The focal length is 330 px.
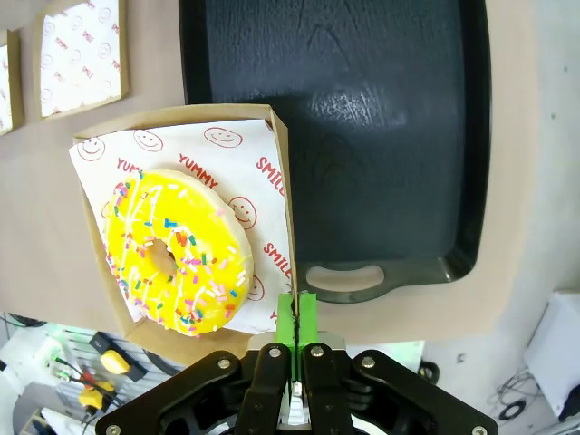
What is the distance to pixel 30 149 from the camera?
0.336 meters

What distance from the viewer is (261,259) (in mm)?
157

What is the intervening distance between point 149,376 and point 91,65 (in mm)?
665

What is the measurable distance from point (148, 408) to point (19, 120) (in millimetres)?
446

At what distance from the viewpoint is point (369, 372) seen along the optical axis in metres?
0.093

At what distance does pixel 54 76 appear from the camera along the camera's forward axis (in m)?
0.289

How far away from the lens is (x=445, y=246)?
0.341 metres

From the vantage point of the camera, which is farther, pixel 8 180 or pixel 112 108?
pixel 8 180

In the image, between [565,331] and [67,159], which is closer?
[67,159]

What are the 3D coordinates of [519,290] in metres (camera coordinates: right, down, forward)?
(1.143, 0.320, 1.345)

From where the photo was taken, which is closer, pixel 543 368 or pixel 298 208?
pixel 298 208

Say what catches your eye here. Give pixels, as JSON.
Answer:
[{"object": "cardboard box", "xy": [282, 200]}]

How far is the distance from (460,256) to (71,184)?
1.562ft

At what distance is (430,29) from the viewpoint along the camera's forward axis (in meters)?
0.257

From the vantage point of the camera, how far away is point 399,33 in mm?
262

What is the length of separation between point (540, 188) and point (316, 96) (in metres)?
1.368

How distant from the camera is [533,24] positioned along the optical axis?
0.238 meters

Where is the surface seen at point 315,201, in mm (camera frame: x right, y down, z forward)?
(25, -25, 332)
